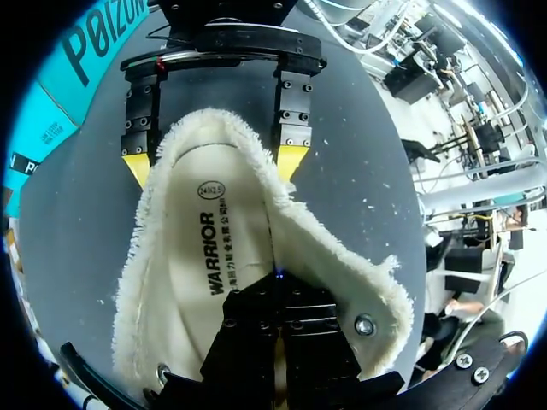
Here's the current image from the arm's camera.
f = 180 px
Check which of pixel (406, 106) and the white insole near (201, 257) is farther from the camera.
Looks like pixel (406, 106).
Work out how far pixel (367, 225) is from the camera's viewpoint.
It's about 15.8 cm away.
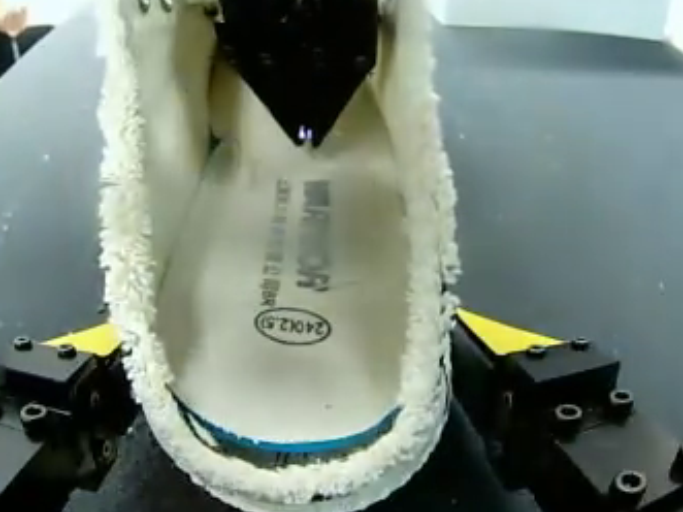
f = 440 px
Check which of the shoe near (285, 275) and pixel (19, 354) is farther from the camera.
Looks like the shoe near (285, 275).
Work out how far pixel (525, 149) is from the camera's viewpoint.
It's about 19.9 cm away.
